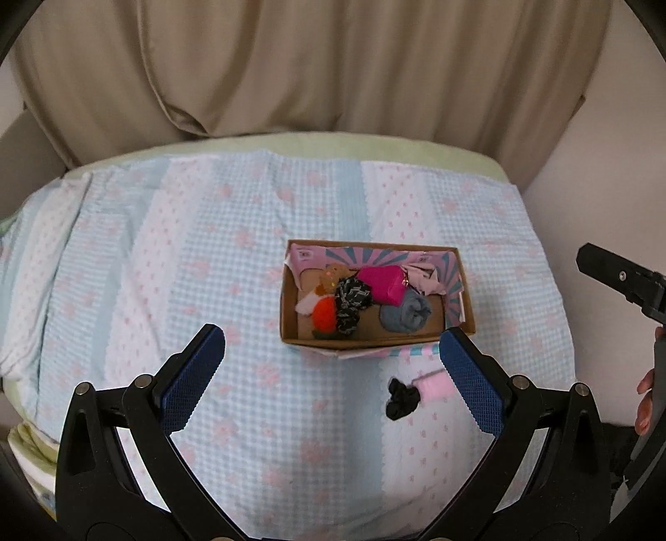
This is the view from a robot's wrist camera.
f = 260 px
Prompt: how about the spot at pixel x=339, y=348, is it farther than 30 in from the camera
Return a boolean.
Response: False

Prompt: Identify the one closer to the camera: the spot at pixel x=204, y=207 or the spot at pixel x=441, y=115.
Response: Should be the spot at pixel x=204, y=207.

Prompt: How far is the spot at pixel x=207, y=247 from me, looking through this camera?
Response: It's 18.7 in away.

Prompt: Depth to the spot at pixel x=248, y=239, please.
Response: Somewhere near 19.4 in.

